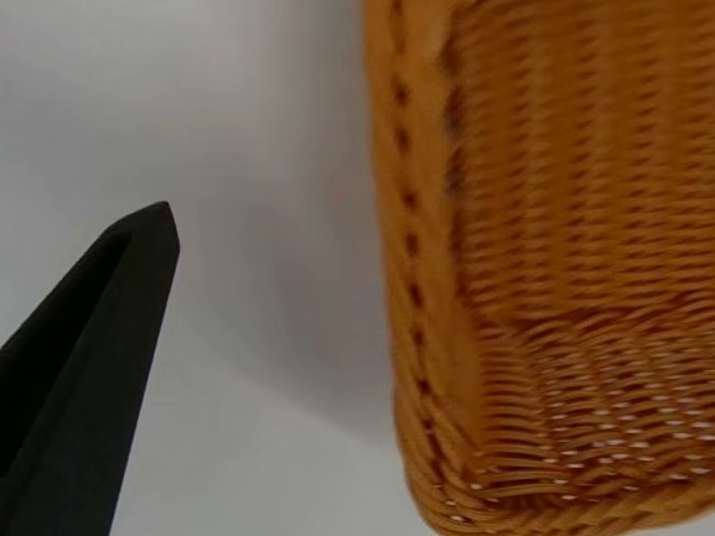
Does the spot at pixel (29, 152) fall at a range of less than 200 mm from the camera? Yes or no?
no
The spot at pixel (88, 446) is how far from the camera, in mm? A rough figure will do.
about 90 mm
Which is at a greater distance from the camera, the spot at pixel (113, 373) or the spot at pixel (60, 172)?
the spot at pixel (60, 172)
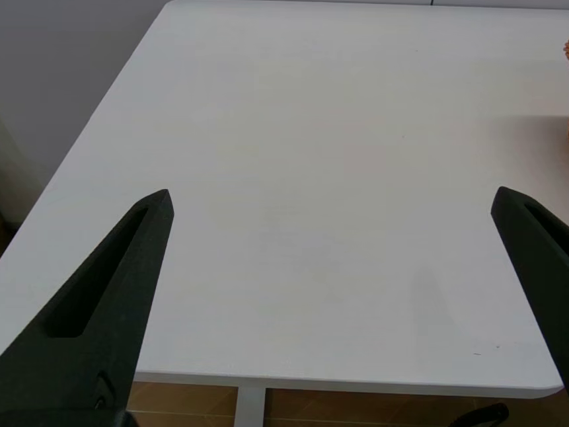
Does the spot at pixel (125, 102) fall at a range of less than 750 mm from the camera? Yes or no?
yes
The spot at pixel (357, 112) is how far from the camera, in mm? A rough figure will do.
about 465 mm
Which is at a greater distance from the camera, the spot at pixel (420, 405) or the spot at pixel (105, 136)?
the spot at pixel (420, 405)
